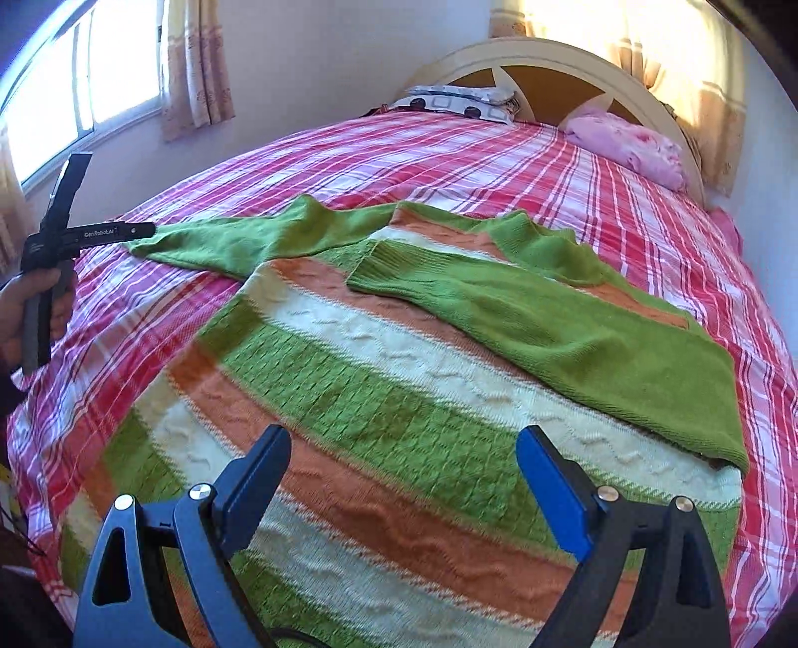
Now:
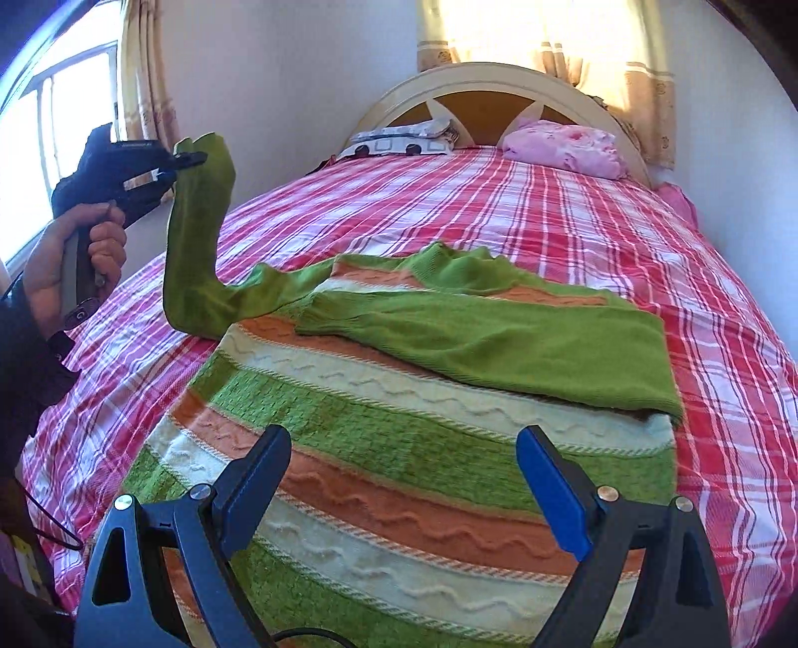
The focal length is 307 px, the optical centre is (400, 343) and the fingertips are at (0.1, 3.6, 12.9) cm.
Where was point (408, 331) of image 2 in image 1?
[499, 314]
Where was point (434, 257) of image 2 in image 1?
[519, 227]
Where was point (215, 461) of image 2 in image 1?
[223, 455]
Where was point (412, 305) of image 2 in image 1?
[497, 280]
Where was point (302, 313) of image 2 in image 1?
[358, 262]
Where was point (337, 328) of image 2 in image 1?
[406, 292]
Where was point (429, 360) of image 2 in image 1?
[527, 359]
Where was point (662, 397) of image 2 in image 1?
[738, 450]
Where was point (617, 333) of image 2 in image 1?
[702, 367]
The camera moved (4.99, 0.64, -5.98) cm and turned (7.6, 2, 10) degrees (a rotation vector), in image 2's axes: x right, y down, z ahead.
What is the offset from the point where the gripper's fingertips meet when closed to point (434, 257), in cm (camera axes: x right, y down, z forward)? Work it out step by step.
In image 1: (519, 227)
Lens distortion: too large to triangulate
Estimated depth ~ 34.5 cm
Right of the camera ~ 3.9 cm
Down from the camera ~ -9.9 cm
From the fingertips = (right, down, depth) - fingertips = (3.9, -9.9, 34.5) - (0.1, 3.6, 12.9) = (3.8, -13.5, 21.6) cm
Between the fingers? no
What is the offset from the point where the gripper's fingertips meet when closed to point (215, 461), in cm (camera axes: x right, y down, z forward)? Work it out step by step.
In image 1: (223, 455)
Lens distortion: noticeable, but triangulation still works here
With the camera's turn undone = (223, 455) rotated by (-7.6, -2, -10) degrees = (224, 540)
Disparity in y = 540 - 461 = 79 px
Pixels from centre = 540 - 343 = 197 px
Depth = (focal length * move down - pixels from centre * move ahead) / disparity = (307 * 0.64 - 197 * (-5.98)) / 79 = (196.48 - (-1178.06)) / 79 = 1374.54 / 79 = 17.4 cm
Right of the camera ~ -12.9 cm
Down from the camera ~ 8.3 cm
From the fingertips = (right, down, depth) - fingertips = (-12.9, 8.3, 17.4) - (0.1, 3.6, 12.9) = (-13.0, 4.7, 4.5) cm
Between the fingers? no
